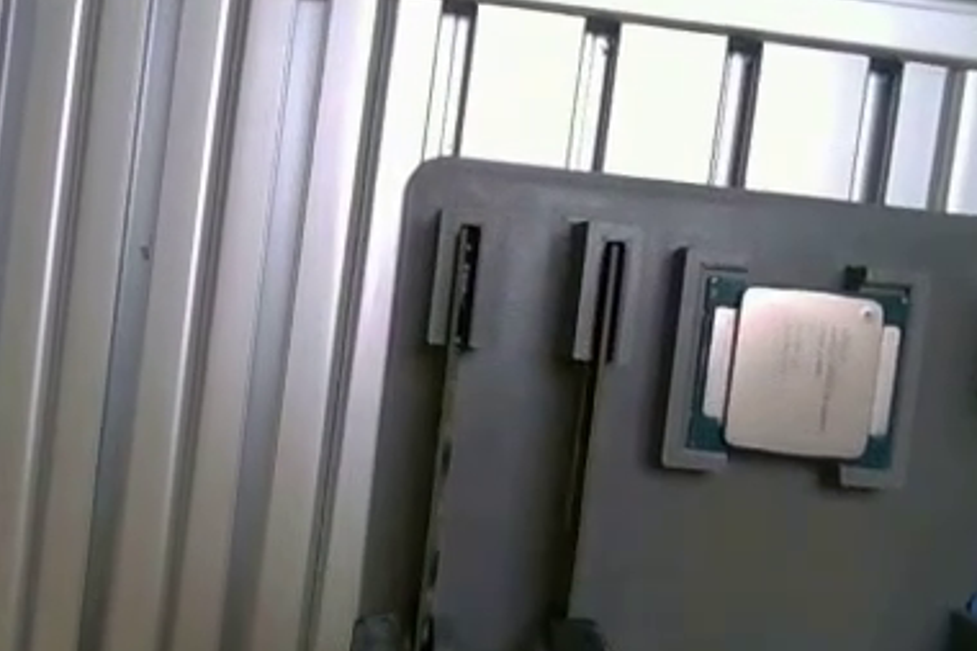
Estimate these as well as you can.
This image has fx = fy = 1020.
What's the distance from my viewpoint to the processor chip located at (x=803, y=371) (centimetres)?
26.0

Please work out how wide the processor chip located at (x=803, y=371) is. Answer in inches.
1.6

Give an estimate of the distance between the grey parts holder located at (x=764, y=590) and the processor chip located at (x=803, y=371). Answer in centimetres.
6.2

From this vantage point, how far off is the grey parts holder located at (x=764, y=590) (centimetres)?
27.5

